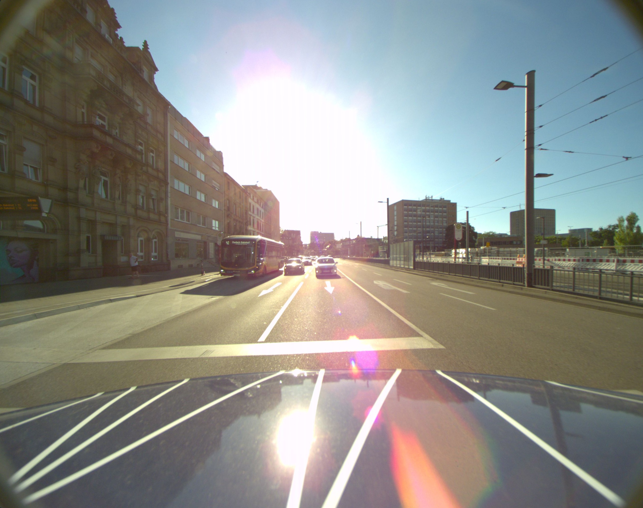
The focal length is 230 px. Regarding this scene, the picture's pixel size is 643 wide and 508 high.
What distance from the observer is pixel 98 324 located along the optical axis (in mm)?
5823

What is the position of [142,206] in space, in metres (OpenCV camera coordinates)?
(-16.57, -4.62, 20.76)

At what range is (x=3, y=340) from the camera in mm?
4677

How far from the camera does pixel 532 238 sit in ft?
29.9

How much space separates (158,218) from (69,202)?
8.12m

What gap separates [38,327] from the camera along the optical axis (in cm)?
553

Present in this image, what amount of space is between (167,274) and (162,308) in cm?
1499

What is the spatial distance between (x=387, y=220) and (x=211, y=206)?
2472cm

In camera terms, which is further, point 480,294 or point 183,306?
point 480,294

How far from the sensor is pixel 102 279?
52.2 ft

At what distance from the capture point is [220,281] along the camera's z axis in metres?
15.5

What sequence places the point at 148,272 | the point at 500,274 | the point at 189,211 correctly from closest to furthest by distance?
the point at 500,274 < the point at 148,272 < the point at 189,211

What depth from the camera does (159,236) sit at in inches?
883

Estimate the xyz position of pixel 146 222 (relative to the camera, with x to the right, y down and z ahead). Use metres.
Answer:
(-15.80, -3.06, 20.29)

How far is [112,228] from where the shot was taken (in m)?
17.1

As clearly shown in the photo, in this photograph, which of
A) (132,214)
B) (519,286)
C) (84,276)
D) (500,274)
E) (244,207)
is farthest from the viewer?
(244,207)

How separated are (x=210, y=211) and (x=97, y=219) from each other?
17.1 m

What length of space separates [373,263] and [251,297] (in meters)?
29.7

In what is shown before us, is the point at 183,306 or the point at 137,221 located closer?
the point at 183,306

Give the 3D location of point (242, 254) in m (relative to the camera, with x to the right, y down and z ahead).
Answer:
(-5.65, -0.18, 15.90)

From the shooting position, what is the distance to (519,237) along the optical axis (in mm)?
79326

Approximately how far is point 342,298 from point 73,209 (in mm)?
17779

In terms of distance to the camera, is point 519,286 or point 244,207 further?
point 244,207
